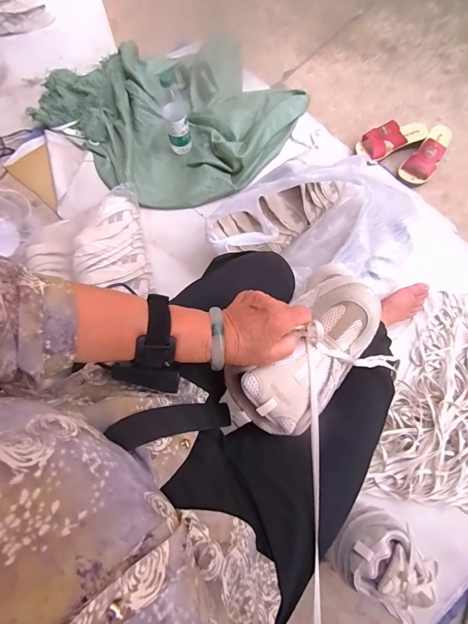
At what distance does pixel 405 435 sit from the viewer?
0.73m

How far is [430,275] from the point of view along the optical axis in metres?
0.87

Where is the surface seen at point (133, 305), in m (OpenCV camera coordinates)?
(-0.092, -0.006, 0.301)

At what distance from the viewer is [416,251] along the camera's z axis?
87.3 cm

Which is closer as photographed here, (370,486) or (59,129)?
(370,486)

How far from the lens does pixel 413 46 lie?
114.6cm

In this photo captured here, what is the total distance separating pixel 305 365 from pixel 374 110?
3.529 feet

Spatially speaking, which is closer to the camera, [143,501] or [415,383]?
[143,501]

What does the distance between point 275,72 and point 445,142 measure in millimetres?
581

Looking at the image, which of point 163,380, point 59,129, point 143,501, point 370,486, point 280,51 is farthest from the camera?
point 280,51

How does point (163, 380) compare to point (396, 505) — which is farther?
point (396, 505)

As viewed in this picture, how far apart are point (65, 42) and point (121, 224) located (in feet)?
2.99

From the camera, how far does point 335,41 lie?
3.750 feet

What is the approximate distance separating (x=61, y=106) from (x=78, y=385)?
39.01 inches

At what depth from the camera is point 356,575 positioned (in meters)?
0.56

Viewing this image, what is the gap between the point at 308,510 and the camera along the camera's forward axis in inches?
14.31

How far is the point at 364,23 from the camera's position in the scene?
1.17 meters

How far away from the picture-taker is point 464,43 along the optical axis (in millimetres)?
1163

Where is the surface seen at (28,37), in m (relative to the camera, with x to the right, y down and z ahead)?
(-0.718, -0.956, 1.146)

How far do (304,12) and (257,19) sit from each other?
182mm

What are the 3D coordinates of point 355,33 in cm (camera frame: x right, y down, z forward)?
(42.9, -98.1, 115.9)

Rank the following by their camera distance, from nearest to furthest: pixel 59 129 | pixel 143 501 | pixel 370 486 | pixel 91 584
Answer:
pixel 91 584, pixel 143 501, pixel 370 486, pixel 59 129

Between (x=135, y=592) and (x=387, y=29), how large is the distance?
1.63 m
